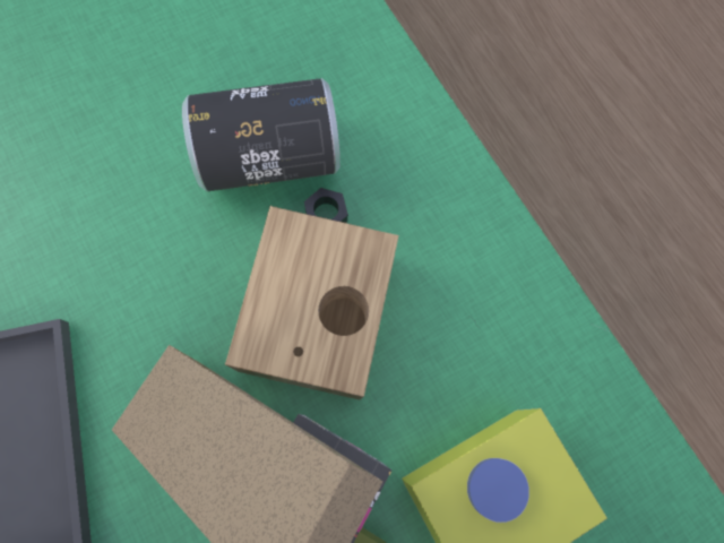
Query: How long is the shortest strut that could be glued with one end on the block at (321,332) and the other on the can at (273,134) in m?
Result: 0.03
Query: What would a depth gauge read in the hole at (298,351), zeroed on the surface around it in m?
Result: 0.01
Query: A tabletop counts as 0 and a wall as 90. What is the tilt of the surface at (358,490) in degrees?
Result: 46
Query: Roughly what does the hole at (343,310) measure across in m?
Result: 0.04
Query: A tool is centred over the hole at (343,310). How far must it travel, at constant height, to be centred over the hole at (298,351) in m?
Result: 0.04
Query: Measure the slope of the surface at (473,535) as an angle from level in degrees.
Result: 0
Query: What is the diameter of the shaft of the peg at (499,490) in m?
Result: 0.04
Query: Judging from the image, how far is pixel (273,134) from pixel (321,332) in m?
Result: 0.15
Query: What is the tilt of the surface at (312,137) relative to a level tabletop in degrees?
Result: 39
